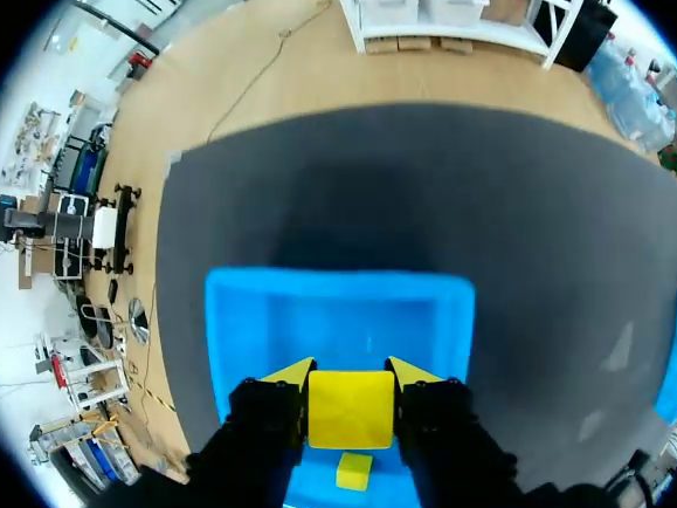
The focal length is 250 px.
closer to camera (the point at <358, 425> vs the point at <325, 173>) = the point at <358, 425>
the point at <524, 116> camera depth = 16.5 centimeters
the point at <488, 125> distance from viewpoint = 17.6 centimeters
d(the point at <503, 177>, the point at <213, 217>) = 28.9 centimeters
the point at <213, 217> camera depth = 24.3 centimeters
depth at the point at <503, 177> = 17.2 centimeters
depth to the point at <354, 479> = 15.3 centimeters
